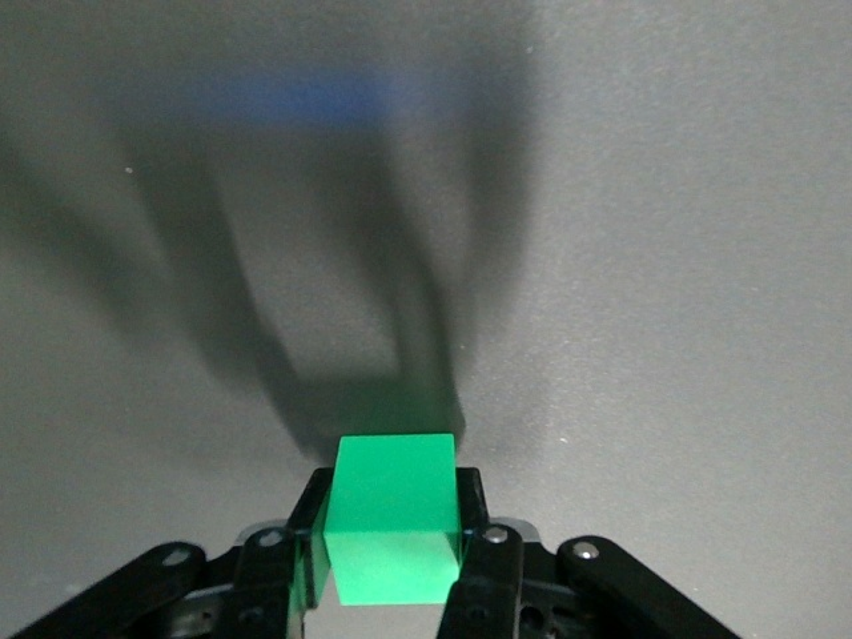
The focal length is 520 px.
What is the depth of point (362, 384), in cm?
14.5
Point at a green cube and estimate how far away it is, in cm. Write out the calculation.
Pixel: (392, 525)
Endpoints: (390, 435), (394, 603)
Apparent size = sqrt((394 - 390)^2 + (603 - 435)^2) = 168 px
Physical size: about 4.6 cm
Depth = focal length * physical size / apparent size = 520 * 4.6 / 168 = 14.2 cm
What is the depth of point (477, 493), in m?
0.141
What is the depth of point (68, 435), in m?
0.154
